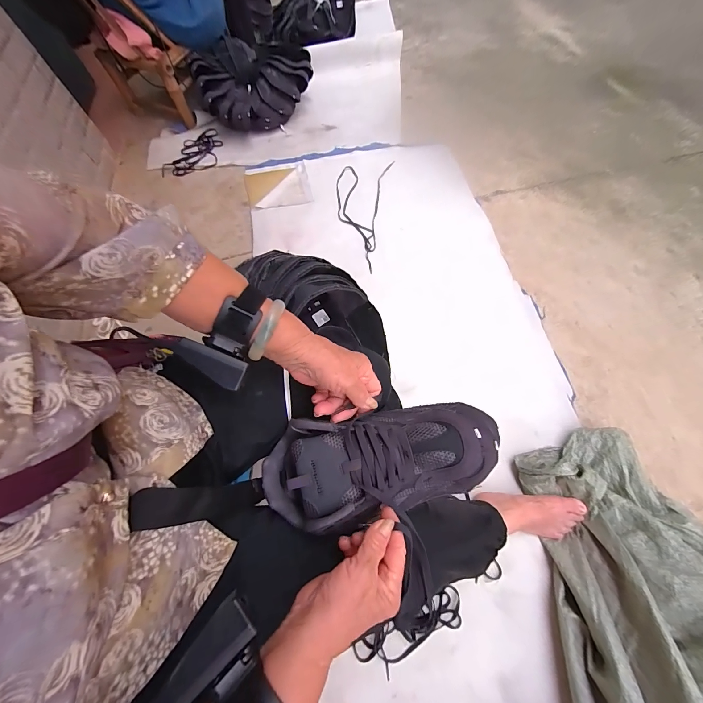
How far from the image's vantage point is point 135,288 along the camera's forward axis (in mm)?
266

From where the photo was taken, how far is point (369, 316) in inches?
23.49

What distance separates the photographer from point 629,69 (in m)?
1.321

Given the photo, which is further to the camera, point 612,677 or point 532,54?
point 532,54

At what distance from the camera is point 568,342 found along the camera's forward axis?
827mm

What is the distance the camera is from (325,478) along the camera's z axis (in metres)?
0.336

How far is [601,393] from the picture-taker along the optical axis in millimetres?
765

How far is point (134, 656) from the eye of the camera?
0.247 metres

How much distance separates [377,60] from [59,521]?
184.7 centimetres

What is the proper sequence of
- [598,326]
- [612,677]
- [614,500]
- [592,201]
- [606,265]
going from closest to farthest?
1. [612,677]
2. [614,500]
3. [598,326]
4. [606,265]
5. [592,201]

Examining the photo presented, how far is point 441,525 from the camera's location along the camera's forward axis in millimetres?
445

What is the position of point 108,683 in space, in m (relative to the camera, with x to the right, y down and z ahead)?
(-0.181, 0.247, 0.236)

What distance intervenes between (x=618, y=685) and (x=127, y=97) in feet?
7.482

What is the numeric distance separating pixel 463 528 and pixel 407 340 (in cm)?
47.0

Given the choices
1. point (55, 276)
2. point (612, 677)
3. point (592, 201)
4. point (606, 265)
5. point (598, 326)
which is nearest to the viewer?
point (55, 276)

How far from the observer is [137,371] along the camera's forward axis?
34.6 centimetres

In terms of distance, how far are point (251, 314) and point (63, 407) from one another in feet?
0.492

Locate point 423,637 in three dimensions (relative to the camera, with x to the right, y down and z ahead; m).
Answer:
(0.134, 0.528, 0.586)

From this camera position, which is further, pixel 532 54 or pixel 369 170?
pixel 532 54

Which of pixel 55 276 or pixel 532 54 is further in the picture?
pixel 532 54

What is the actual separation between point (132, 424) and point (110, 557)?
0.114m

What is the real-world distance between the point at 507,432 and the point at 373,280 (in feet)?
1.772

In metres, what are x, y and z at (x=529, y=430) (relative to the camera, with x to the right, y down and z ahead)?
(0.409, 0.182, 0.730)
